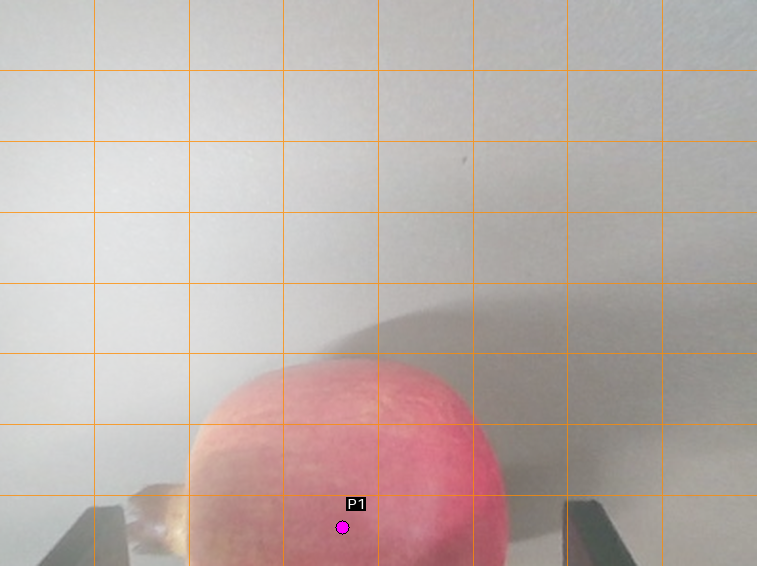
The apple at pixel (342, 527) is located 1.6 centimeters from the end effector's fingertips.
